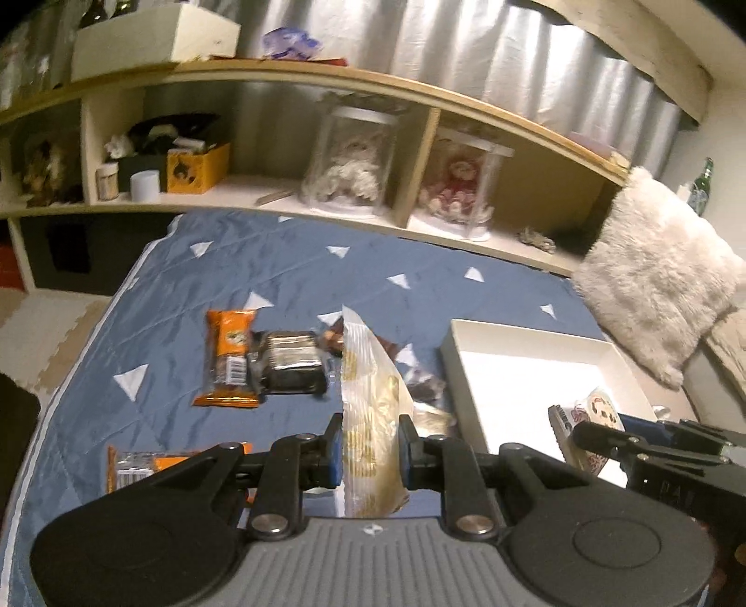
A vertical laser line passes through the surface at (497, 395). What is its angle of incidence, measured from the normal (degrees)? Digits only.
2
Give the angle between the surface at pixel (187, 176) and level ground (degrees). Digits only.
85
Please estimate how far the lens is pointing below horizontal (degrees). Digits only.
36
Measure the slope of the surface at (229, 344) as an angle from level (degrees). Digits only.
10
